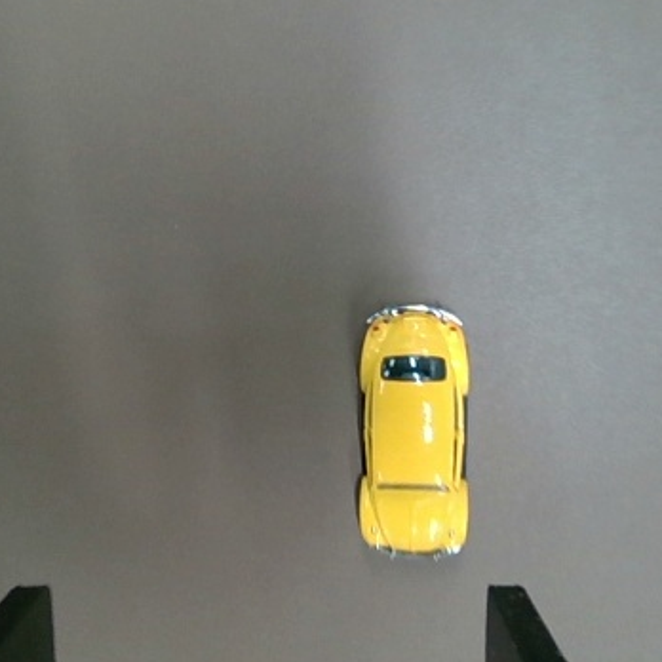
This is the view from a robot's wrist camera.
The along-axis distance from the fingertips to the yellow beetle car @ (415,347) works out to 15 centimeters.
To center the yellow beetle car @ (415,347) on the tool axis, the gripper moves 5 centimeters right and 4 centimeters up.
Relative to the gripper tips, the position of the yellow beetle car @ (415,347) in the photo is higher.
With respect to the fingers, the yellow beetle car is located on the right.
